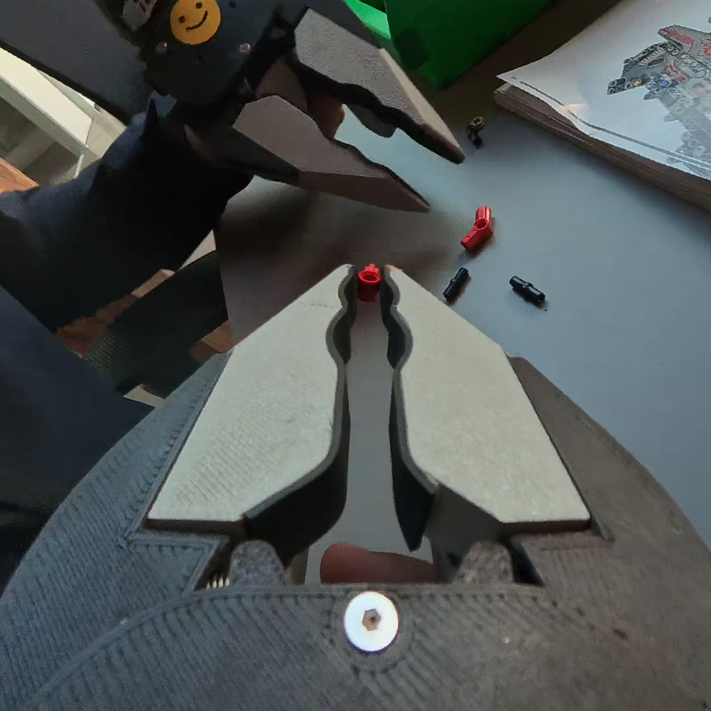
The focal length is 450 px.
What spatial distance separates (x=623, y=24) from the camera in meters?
0.22

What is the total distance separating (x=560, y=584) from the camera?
0.194ft

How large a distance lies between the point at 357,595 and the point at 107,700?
0.03m

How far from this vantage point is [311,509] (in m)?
0.07

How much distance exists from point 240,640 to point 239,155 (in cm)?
20.9

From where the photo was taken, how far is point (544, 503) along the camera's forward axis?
6.8cm

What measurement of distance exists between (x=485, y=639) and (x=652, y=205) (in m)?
0.19

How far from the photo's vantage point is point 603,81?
20.5 cm

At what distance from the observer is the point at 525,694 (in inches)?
1.87

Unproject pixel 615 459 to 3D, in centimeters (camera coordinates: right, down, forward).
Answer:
(4.3, 1.6, 7.4)

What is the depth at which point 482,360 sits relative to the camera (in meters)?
0.10

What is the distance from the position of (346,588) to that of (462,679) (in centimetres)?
1.5

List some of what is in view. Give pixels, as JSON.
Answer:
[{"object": "red angled connector", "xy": [369, 283]}]

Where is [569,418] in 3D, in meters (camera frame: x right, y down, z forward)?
(0.039, 0.011, 0.082)

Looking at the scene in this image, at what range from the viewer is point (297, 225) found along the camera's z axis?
0.993 feet
